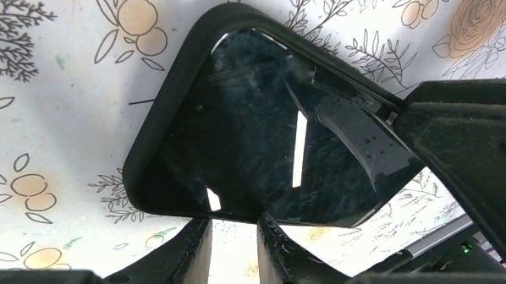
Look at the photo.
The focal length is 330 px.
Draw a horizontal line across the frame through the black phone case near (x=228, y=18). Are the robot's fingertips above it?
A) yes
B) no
B)
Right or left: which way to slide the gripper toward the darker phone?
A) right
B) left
A)
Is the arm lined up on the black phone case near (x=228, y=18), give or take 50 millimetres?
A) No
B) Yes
A)
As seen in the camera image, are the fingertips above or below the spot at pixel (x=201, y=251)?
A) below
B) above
B)
